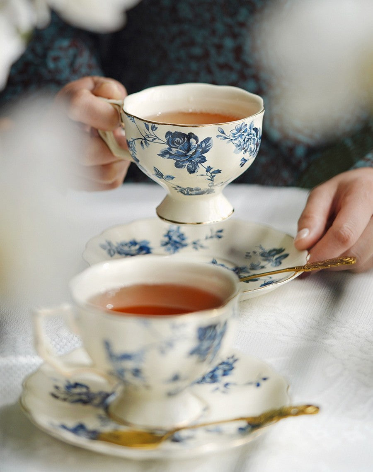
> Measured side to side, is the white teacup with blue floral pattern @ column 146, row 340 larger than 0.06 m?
yes
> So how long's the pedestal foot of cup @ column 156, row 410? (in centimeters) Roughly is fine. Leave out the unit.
5
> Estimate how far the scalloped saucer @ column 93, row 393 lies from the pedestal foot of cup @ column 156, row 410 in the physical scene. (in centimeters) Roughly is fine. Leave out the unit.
4
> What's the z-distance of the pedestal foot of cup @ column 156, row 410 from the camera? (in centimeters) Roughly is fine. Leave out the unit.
47
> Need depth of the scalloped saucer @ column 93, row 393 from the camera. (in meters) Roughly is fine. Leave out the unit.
0.50
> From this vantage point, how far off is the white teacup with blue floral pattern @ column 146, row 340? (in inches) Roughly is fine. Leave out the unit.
17
